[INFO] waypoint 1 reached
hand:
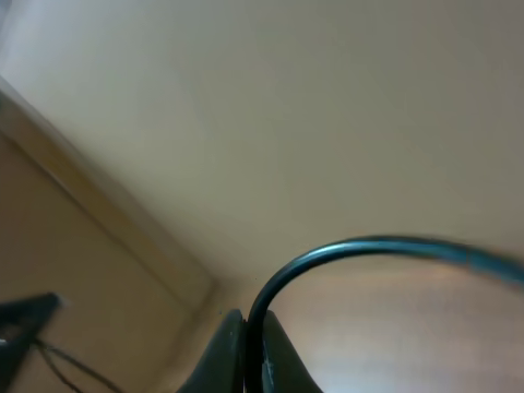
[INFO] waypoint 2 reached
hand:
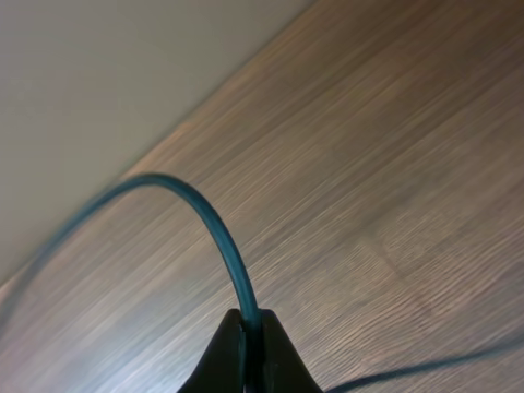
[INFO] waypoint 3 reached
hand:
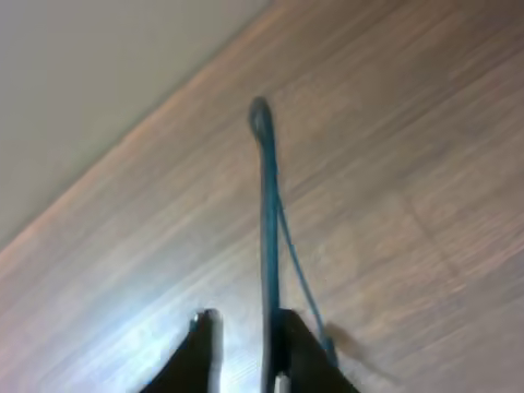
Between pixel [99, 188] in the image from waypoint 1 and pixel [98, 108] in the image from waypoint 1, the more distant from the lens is pixel [99, 188] in the image from waypoint 1.
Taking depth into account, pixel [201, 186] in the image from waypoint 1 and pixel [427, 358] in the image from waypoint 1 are 51 centimetres apart.
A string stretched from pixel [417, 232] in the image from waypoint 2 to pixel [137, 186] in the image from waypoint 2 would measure 36 centimetres.
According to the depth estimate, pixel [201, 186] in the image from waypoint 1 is 75 centimetres from the camera.
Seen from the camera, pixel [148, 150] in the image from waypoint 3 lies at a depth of 48 centimetres.
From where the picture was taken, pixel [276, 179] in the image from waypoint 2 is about 41 centimetres away.
